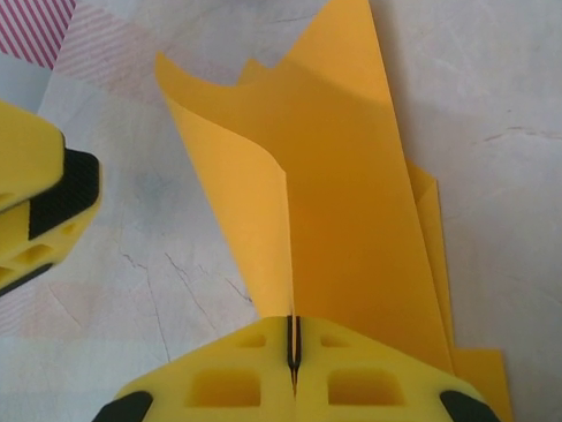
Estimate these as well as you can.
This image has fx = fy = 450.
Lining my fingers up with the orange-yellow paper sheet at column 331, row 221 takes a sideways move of 0.9 cm to the right.
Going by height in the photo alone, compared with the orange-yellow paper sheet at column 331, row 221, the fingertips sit lower.
